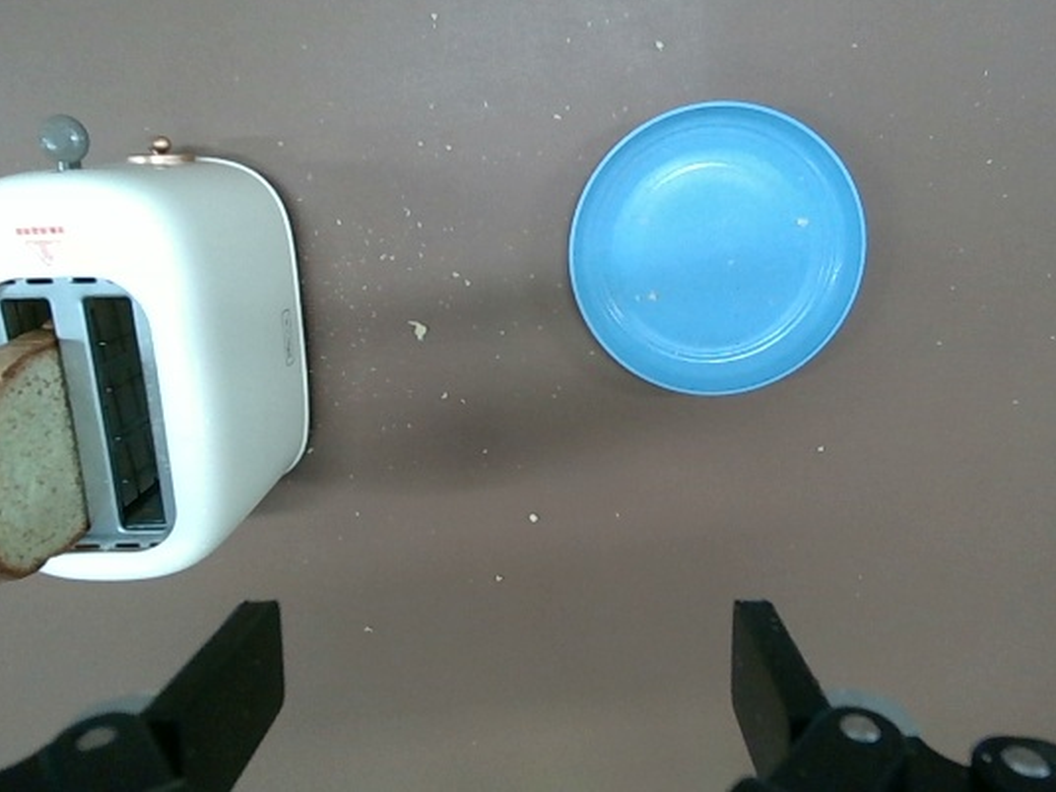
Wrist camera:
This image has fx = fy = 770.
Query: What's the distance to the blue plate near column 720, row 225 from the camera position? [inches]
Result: Around 20.7 in
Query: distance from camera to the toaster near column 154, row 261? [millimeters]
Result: Around 374 mm
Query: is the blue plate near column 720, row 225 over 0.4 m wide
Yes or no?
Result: No
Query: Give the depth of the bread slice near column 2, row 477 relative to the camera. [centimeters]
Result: Around 34.7 cm
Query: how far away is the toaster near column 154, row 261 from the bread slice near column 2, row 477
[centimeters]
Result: Around 11.9 cm
